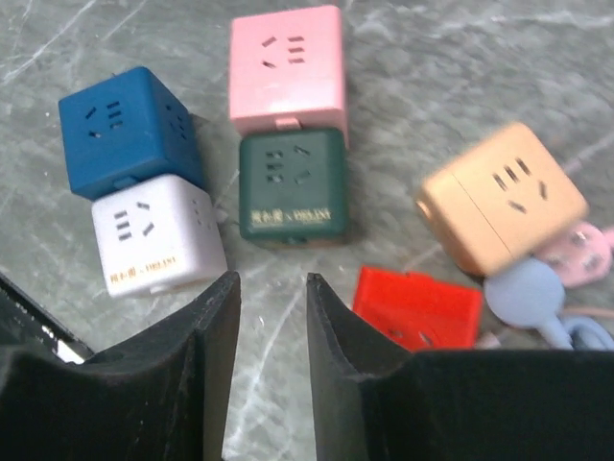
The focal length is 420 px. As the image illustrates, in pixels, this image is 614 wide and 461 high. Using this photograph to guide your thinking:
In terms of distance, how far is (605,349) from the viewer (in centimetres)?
23.2

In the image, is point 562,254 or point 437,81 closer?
point 562,254

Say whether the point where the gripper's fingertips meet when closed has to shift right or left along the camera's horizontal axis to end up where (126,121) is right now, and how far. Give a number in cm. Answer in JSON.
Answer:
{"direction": "left", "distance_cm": 8.6}

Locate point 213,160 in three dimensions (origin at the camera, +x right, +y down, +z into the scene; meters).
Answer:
(-0.064, -0.047, 0.280)

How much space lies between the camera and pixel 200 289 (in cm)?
27.7

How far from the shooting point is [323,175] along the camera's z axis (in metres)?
0.21

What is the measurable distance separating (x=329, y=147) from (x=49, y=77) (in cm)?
23.4

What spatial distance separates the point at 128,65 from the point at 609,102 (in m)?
0.31

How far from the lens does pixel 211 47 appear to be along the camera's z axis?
0.28 m

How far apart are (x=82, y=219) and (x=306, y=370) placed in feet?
0.62

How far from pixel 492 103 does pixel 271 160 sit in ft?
0.48

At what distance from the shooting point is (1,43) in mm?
306

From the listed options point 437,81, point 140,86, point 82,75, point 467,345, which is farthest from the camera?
point 82,75

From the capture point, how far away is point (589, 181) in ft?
0.82

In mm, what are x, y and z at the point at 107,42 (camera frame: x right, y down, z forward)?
(-145, -137, 294)

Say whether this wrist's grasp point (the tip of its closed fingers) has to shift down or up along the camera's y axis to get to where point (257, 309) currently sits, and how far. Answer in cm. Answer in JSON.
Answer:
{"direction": "down", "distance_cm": 3.4}

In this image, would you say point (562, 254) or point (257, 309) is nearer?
point (562, 254)

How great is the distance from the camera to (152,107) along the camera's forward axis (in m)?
0.22

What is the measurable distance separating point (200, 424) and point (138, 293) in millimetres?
162

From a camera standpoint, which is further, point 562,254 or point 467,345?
point 562,254

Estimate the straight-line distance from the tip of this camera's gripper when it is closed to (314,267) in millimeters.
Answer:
120

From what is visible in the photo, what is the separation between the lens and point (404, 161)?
264mm

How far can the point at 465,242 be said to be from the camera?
0.663 feet

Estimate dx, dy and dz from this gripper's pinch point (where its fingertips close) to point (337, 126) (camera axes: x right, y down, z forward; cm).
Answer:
(2.8, -7.2, 6.8)

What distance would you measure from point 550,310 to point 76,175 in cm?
25.9

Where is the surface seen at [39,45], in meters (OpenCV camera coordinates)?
(-0.202, -0.140, 0.302)

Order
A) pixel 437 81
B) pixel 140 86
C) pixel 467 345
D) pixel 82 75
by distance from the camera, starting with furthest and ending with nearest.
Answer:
pixel 82 75 > pixel 437 81 > pixel 140 86 > pixel 467 345
